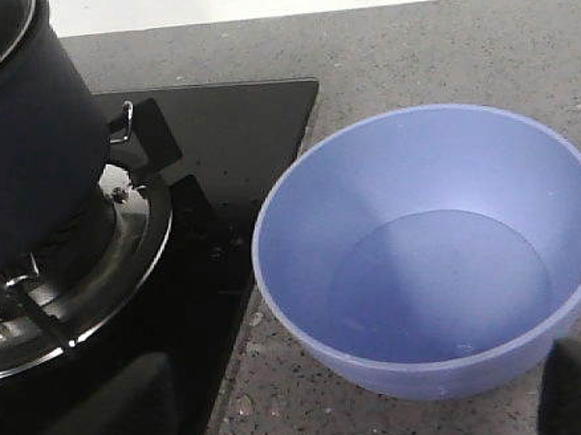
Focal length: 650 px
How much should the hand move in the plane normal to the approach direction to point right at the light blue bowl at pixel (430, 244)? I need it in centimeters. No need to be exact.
4 right, then 6 down
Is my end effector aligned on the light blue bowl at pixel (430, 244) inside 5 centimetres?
No.
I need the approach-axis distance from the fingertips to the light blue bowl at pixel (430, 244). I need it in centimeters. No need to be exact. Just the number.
21
